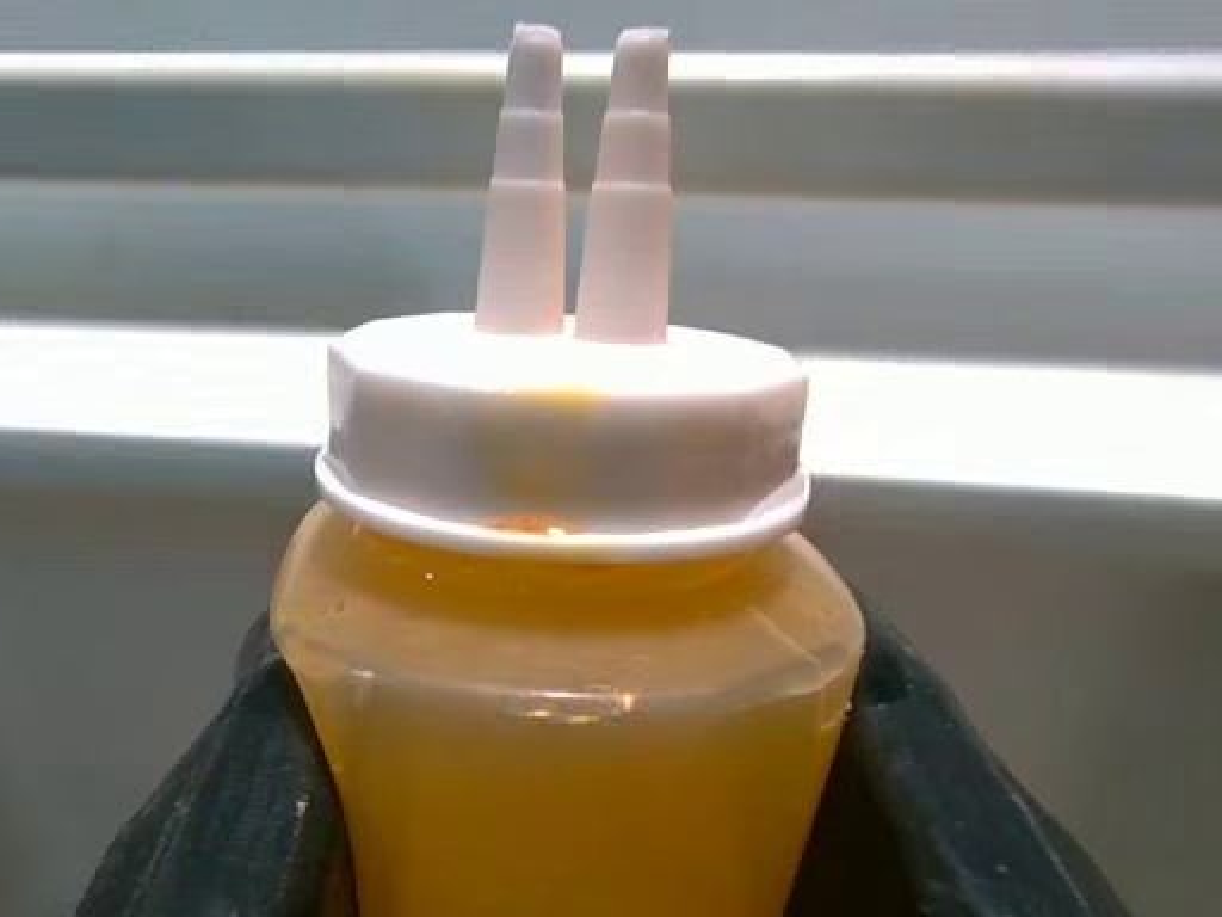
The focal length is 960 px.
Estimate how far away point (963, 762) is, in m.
0.063
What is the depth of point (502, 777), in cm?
6.0
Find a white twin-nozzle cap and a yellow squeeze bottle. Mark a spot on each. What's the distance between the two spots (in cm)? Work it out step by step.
White twin-nozzle cap: at (605, 435), depth ≈ 5.8 cm
Yellow squeeze bottle: at (569, 643), depth ≈ 6.1 cm
Gap in the image plane ≈ 1.3 cm
Depth gap = 6.1 - 5.8 = 0.3 cm
Total distance = √(gap in the image plane² + depth gap²) = √(1.3² + 0.3²) = 1.3 cm
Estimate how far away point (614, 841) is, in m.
0.061
